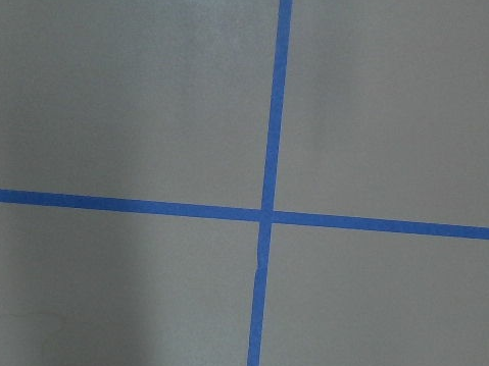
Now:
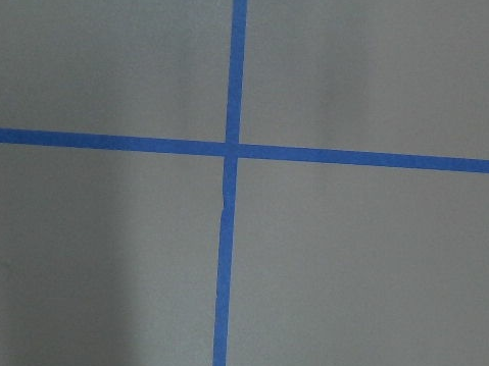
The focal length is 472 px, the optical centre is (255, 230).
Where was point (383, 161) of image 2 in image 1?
[401, 228]
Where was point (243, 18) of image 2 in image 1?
[280, 101]
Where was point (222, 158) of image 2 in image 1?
[257, 223]
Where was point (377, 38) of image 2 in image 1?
[398, 119]
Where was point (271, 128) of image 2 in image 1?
[302, 198]
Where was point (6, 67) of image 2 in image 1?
[69, 140]
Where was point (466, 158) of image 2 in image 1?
[475, 226]
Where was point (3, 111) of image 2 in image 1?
[65, 179]
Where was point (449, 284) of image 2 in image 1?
[459, 339]
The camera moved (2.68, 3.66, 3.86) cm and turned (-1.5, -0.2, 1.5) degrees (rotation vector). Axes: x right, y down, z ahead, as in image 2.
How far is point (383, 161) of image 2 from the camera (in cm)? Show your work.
Match in image 1: (401, 228)
Lens distortion: small
Corrected for the turn = (401, 228) rotated by (1.5, 0.2, -1.5) degrees = (403, 212)
Disparity in y = 212 - 161 = 51 px
Pixels from centre = 212 - 230 = -18 px
Depth = (focal length * move down - pixels from centre * move ahead) / disparity = (472 * 3.66 - (-18) * 3.86) / 51 = (1727.52 - (-69.48)) / 51 = 1797 / 51 = 35.2 cm
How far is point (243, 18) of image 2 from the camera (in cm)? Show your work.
Match in image 1: (280, 101)
Lens distortion: small
Corrected for the turn = (280, 101) rotated by (1.5, 0.2, -1.5) degrees = (278, 87)
Disparity in y = 87 - 18 = 69 px
Pixels from centre = 87 - 230 = -143 px
Depth = (focal length * move down - pixels from centre * move ahead) / disparity = (472 * 3.66 - (-143) * 3.86) / 69 = (1727.52 - (-551.98)) / 69 = 2279.5 / 69 = 33.0 cm
